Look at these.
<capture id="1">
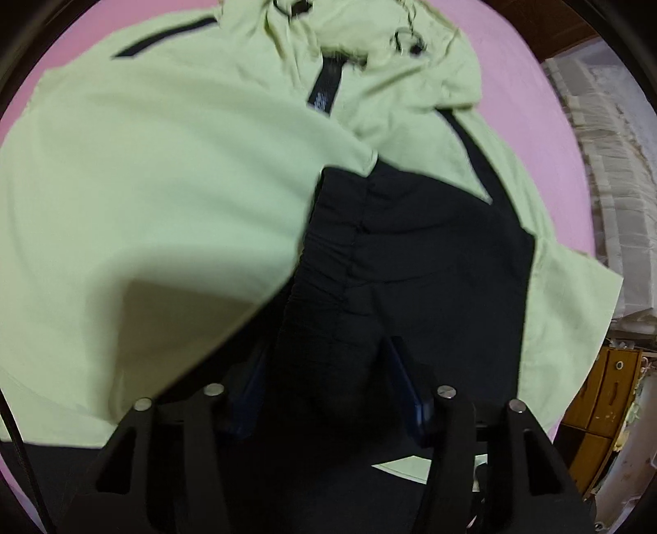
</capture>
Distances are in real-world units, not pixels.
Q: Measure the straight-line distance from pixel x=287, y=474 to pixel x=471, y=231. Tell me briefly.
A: 17.8 cm
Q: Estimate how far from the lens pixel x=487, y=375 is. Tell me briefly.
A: Depth: 14.4 cm.
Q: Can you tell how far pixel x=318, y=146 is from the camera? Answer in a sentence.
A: The camera is 11.5 cm from pixel x=318, y=146.
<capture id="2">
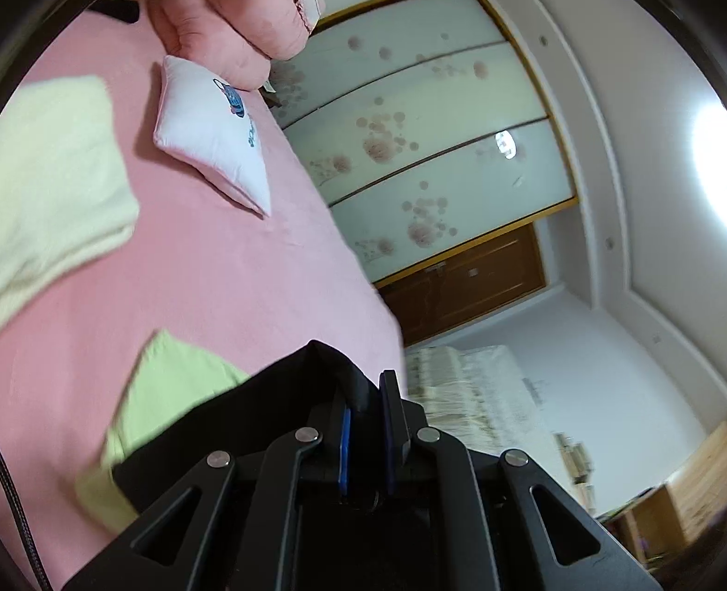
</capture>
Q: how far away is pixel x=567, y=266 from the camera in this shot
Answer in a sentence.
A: I'd say 259.1 cm.
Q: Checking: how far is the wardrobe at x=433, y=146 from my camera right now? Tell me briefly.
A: Somewhere near 175.1 cm.
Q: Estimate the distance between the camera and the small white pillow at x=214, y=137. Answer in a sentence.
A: Its depth is about 41.3 cm.
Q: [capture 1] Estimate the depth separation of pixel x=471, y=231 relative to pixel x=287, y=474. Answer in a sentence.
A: It's 4.5 cm farther away.
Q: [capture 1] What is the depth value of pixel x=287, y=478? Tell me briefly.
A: About 9.8 cm.
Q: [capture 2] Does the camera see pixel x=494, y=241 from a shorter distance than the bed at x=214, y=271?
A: No
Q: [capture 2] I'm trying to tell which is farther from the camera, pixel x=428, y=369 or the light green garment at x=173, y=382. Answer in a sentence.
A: Pixel x=428, y=369 is more distant.
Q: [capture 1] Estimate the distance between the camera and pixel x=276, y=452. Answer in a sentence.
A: The camera is 9.9 cm from pixel x=276, y=452.
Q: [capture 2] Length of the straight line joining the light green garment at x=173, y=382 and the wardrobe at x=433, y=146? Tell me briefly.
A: Close to 199.0 cm.
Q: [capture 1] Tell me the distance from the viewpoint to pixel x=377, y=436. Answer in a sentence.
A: It's roughly 11.5 cm from the lens.
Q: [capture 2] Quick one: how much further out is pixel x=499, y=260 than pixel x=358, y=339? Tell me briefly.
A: Around 171.6 cm deeper.
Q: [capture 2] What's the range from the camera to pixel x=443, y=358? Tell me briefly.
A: Roughly 206.6 cm.
